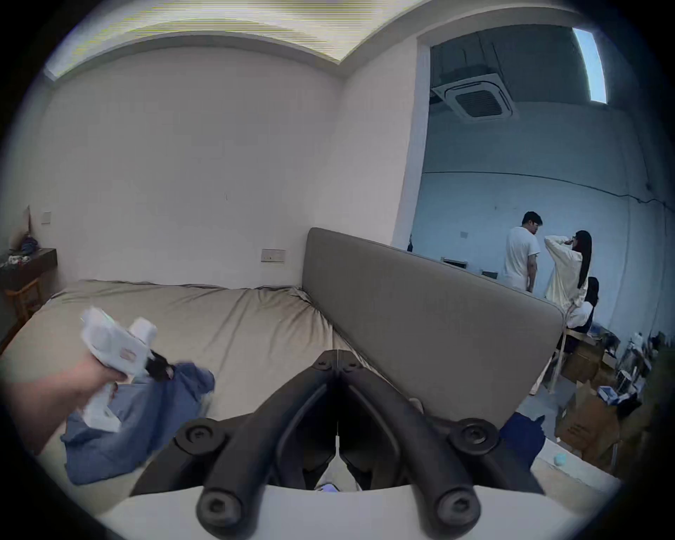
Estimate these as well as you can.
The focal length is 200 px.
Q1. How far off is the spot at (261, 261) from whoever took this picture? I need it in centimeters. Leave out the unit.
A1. 139.1

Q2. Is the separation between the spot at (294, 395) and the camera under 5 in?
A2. yes

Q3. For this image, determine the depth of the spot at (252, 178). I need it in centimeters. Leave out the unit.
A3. 118.6

